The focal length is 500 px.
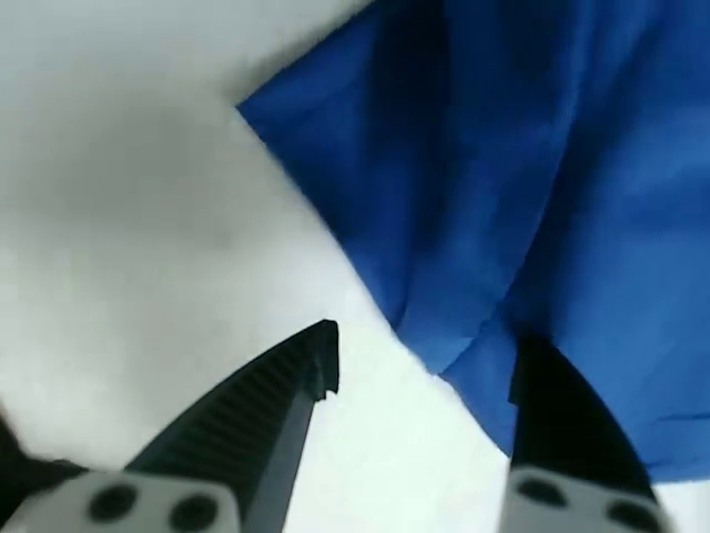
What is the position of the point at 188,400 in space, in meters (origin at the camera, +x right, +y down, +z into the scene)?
(-0.059, 0.044, 0.165)

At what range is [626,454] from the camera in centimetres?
8.7

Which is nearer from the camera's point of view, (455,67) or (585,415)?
(585,415)

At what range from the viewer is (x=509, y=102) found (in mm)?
134

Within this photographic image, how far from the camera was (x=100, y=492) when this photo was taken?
73 mm

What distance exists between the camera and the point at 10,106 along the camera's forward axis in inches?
5.21

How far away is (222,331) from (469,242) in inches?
3.18

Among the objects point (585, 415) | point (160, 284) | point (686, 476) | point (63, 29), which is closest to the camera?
point (585, 415)

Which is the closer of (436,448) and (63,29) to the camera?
(63,29)

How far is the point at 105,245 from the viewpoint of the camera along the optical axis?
14.6 centimetres

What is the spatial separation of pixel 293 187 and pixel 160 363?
7.2 centimetres

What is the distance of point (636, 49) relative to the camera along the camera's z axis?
13.1 centimetres

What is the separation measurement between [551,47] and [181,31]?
95 mm

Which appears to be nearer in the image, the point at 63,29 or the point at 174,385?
the point at 63,29

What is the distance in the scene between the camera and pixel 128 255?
5.81 inches

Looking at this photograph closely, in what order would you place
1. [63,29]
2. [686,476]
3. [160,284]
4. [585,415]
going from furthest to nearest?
[686,476] > [160,284] > [63,29] > [585,415]

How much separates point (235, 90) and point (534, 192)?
3.40 inches

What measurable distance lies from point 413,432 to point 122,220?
4.52 inches

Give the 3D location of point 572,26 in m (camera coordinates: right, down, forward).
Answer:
(0.052, -0.061, 0.127)

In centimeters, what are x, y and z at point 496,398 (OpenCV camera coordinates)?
(4.1, 4.2, 16.0)

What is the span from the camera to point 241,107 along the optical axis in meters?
0.135

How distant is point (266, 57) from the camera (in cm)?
13.0

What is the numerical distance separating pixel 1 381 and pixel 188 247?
7.8 cm
